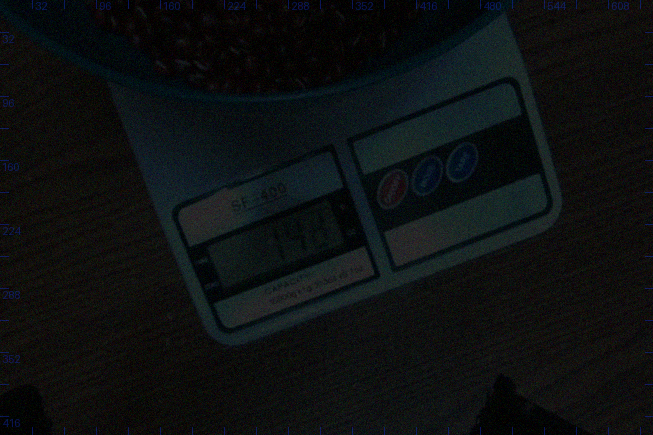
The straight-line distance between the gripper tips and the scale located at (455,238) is 12.0 cm.
